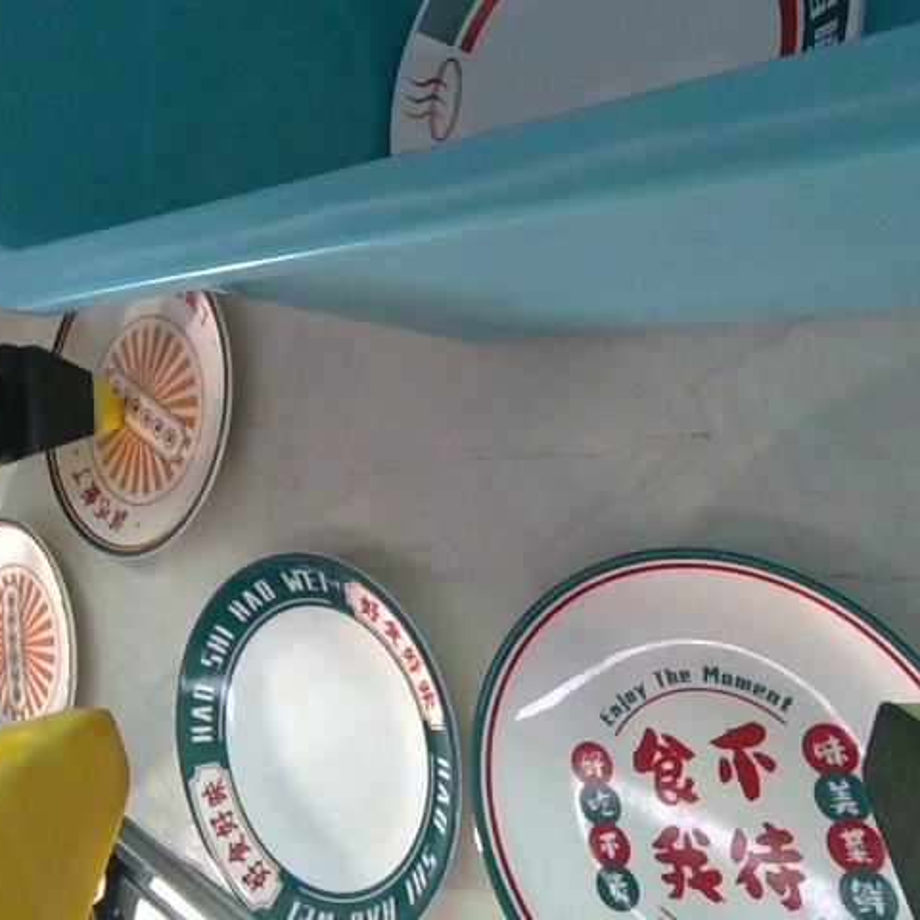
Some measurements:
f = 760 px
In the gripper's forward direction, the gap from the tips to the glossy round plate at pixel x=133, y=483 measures 33 cm.
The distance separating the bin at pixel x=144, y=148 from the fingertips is 23 cm.
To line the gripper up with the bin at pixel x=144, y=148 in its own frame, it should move 11 cm left and 6 cm up.
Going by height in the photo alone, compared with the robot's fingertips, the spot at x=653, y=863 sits lower.
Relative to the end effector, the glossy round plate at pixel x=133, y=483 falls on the left.
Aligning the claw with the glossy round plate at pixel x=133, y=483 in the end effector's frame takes 21 cm left and 14 cm down.
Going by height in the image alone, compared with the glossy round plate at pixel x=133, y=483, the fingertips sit lower.
